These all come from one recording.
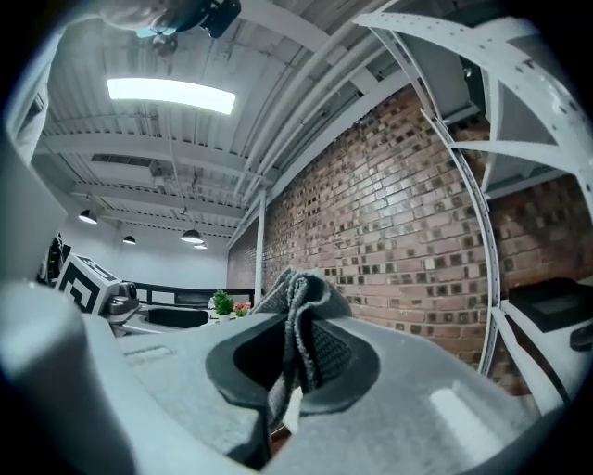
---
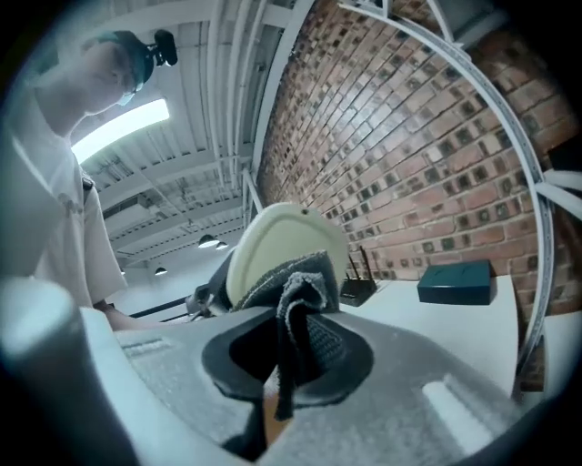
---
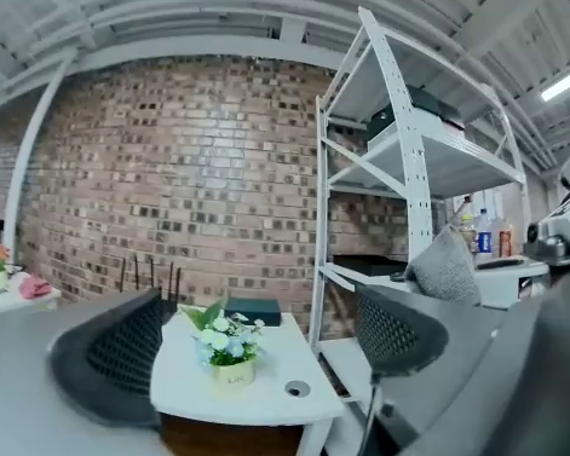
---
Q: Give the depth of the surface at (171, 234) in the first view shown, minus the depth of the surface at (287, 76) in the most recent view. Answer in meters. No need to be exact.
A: 2.8m
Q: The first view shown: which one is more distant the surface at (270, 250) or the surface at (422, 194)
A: The surface at (270, 250)
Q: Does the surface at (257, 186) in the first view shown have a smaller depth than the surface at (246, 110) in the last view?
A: No
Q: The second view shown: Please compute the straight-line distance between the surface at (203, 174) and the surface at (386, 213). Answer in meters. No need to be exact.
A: 2.9m
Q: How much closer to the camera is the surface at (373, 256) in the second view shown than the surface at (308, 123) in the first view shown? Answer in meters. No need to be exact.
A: 0.9m
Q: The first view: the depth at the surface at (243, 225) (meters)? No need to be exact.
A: 3.7m
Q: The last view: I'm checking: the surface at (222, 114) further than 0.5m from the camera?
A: Yes
